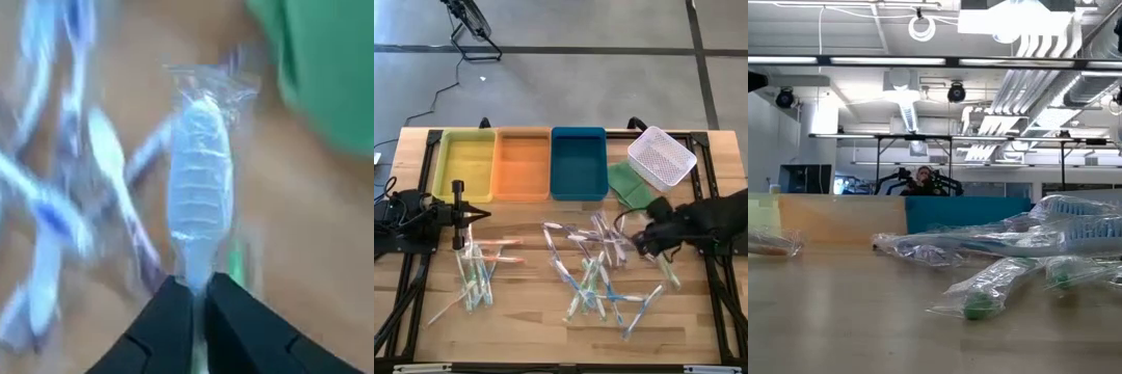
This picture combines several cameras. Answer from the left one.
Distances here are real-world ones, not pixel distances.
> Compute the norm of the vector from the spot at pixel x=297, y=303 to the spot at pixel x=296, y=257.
About 22 millimeters.
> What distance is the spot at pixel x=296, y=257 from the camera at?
About 231 millimeters.
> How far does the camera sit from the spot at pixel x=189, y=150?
About 110 millimeters.
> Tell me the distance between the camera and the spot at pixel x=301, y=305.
About 228 millimeters.
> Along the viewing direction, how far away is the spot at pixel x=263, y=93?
About 242 millimeters.
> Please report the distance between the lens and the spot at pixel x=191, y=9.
About 250 millimeters.
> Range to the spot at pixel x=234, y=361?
About 73 millimeters.
